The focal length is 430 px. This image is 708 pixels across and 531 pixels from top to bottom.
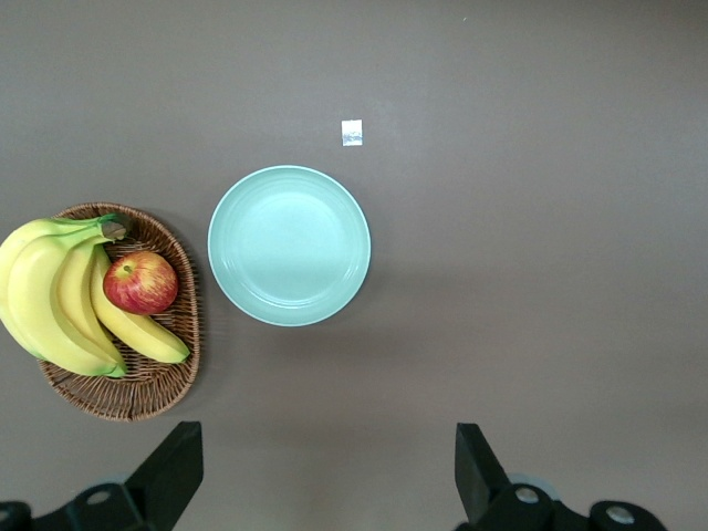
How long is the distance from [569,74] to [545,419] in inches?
17.95

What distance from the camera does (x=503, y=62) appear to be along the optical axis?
0.512 m

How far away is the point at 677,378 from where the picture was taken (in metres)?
0.593

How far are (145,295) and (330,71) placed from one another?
0.337 m

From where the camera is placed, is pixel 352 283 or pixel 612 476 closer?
pixel 352 283

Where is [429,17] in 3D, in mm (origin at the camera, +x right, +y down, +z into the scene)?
(85, -298, 501)

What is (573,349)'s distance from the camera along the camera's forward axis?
581 millimetres

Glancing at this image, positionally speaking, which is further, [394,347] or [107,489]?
[394,347]

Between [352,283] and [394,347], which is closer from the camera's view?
[352,283]

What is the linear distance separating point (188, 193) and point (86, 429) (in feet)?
1.184

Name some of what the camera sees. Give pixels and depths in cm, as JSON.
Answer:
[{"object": "brown wicker basket", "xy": [179, 376], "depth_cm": 54.9}, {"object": "pale green plate", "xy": [288, 245], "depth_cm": 53.9}, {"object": "small pale tag", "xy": [351, 133], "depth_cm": 52.3}]

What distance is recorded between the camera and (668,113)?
0.527 m

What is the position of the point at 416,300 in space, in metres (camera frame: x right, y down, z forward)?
(0.077, 0.039, 0.564)

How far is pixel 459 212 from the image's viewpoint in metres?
0.544

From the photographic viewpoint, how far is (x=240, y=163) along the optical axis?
526mm

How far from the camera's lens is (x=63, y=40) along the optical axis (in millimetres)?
498

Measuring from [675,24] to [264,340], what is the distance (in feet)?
2.083

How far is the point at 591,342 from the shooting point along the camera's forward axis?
580mm
